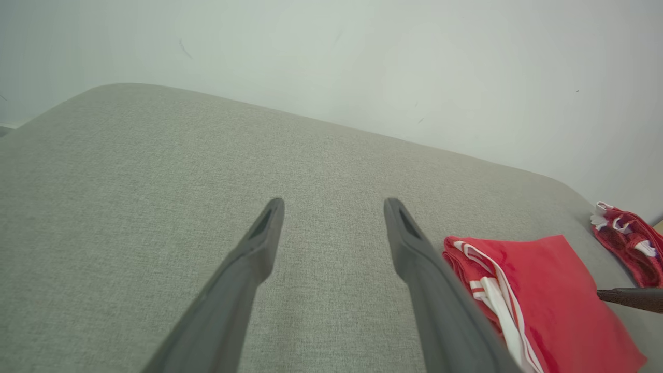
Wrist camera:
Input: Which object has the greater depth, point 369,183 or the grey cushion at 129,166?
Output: Point 369,183.
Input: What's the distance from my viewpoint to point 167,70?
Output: Around 0.540 m.
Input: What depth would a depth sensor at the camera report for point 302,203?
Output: Around 0.262 m.
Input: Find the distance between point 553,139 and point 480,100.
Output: Around 0.296 m.
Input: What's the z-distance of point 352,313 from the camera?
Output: Around 0.196 m.
